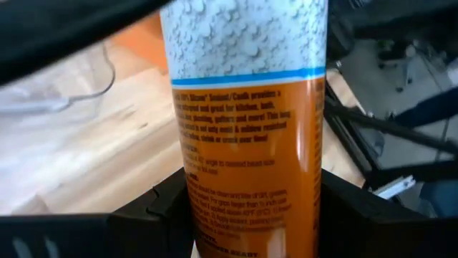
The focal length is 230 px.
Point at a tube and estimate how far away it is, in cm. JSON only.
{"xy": [245, 45], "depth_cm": 5.6}
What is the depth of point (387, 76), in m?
2.54
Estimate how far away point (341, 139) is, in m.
0.68
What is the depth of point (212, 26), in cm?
5.7
